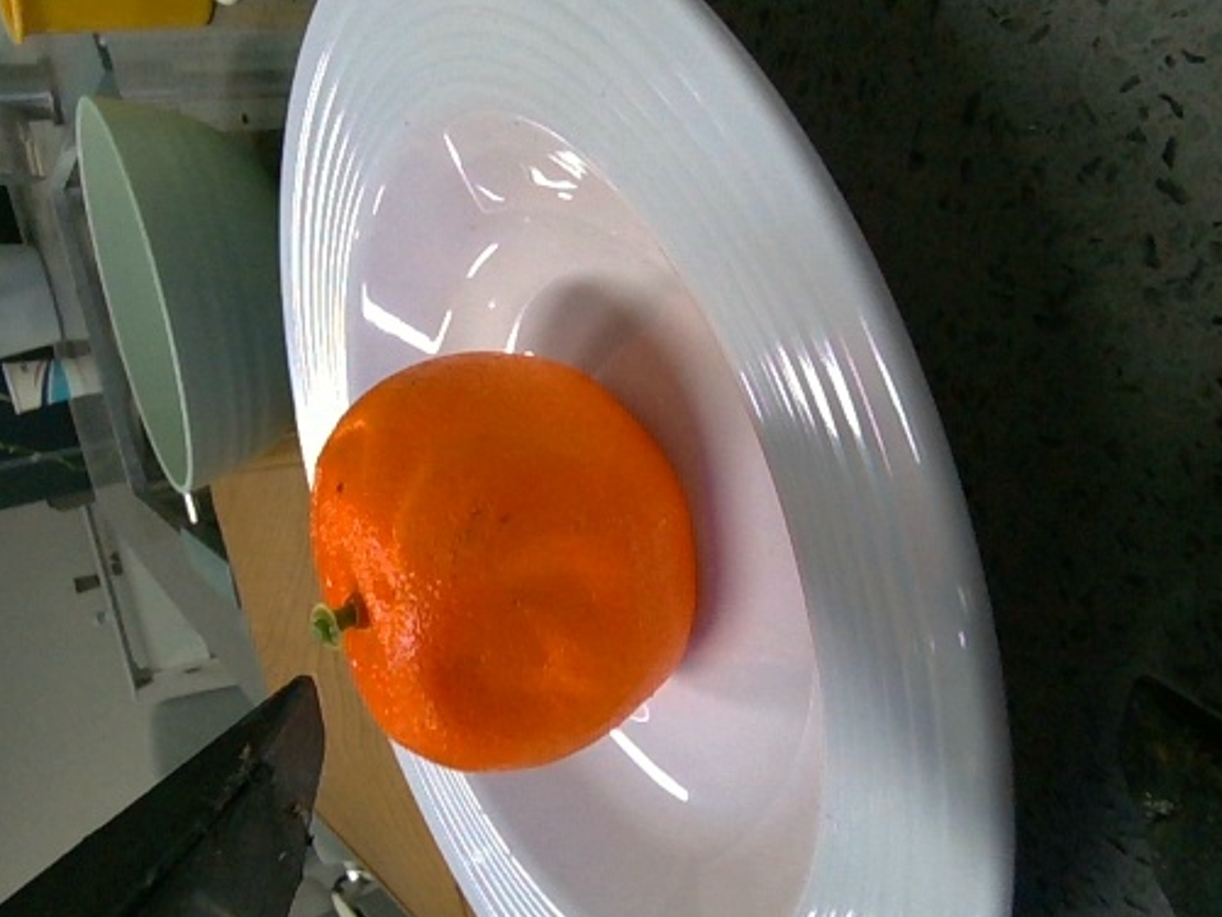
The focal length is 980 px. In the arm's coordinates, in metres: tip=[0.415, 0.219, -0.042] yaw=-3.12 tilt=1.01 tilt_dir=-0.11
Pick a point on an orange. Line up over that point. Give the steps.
Orange: at (503, 545)
Going straight down, the gripper lands at: (825, 653)
Error right in the picture ≈ -0.054 m
Error up in the picture ≈ -0.006 m (measured in the arm's xy plane; from this camera angle, the point appears above the landing spot)
Picture right, in the arm's axes = (cos(yaw), sin(yaw)) = (cos(-3.12), sin(-3.12)) = (-1.000, -0.022)
Picture up, in the arm's axes = (-sin(yaw), cos(yaw)) = (0.022, -1.000)
Move = error right × picture right + error up × picture up = -0.054 × (-1.000, -0.022) + (-0.006) × (0.022, -1.000) = (0.054, 0.007) m
Goal = tip + move = (0.415, 0.219) + (0.054, 0.007) = (0.469, 0.226) m
Distance to move = √(0.054² + 0.007²) = 0.054 m
Lined up already (within 0.02 m)? 0.054 ≥ 0.02, so no
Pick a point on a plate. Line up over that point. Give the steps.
Plate: at (623, 862)
Going straight down, the gripper lands at: (825, 653)
Error right in the picture ≈ -0.059 m
Error up in the picture ≈ -0.086 m
Picture right, in the arm's axes = (cos(yaw), sin(yaw)) = (cos(-3.12), sin(-3.12)) = (-1.000, -0.022)
Picture up, in the arm's axes = (-sin(yaw), cos(yaw)) = (0.022, -1.000)
Move = error right × picture right + error up × picture up = -0.059 × (-1.000, -0.022) + (-0.086) × (0.022, -1.000) = (0.057, 0.087) m
Goal = tip + move = (0.415, 0.219) + (0.057, 0.087) = (0.472, 0.306) m
Distance to move = √(0.057² + 0.087²) = 0.104 m
Lined up already (within 0.02 m)? 0.104 ≥ 0.02, so no
